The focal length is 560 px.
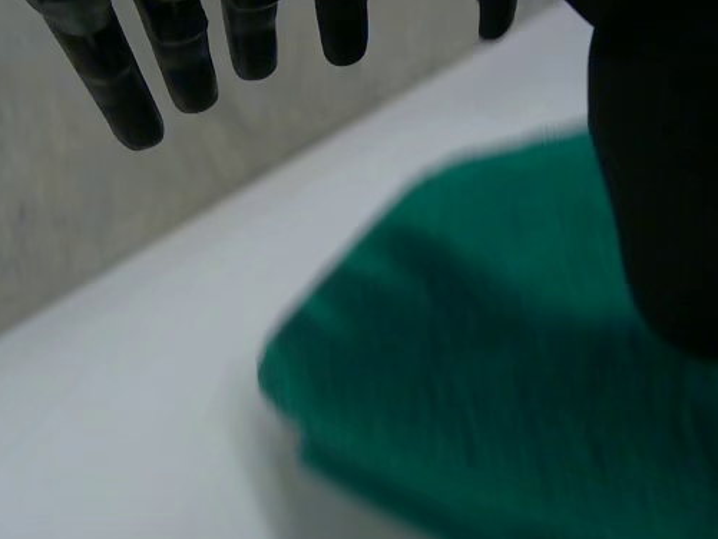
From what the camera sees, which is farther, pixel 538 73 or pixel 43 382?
pixel 538 73

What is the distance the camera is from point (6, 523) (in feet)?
0.89

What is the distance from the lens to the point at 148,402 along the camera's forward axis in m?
0.32

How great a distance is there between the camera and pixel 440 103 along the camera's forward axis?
0.60 meters

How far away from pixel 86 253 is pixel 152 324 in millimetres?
274

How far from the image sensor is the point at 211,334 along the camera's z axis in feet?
1.16

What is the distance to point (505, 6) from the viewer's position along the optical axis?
0.19 metres

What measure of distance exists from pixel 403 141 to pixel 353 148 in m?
0.09

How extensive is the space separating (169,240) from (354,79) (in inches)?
12.04

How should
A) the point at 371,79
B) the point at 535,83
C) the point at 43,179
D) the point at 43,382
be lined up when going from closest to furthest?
the point at 43,382 → the point at 535,83 → the point at 43,179 → the point at 371,79

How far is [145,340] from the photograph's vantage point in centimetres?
39.4

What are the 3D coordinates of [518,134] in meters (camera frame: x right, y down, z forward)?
(0.116, -0.099, 0.409)

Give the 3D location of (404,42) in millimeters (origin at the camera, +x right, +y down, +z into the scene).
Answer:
(60, -298, 733)

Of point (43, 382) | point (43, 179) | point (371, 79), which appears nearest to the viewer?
point (43, 382)

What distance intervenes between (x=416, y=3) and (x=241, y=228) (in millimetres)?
406

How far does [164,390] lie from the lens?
32.0cm

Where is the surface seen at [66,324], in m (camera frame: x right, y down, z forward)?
(-0.278, 0.053, 0.534)

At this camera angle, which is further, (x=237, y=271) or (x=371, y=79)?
(x=371, y=79)

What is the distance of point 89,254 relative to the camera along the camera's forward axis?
2.088ft

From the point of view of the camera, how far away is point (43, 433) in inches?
13.29

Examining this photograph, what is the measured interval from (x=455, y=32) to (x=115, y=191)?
0.48 meters

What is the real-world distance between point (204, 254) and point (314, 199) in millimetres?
113

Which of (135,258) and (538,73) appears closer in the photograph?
(538,73)
